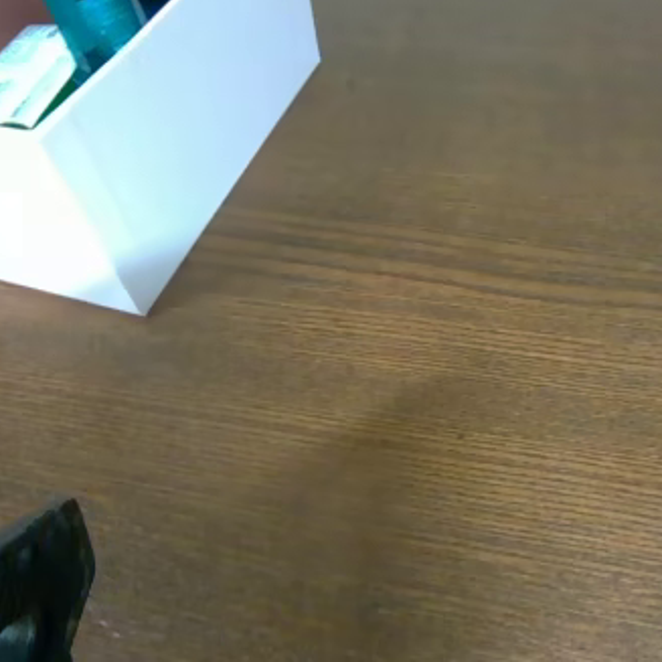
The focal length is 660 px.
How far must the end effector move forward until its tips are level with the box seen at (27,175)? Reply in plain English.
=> 141 mm forward.
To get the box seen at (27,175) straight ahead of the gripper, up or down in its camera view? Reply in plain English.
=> Nudge it up.
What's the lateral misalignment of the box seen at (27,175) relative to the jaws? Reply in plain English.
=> From here, 126 mm left.
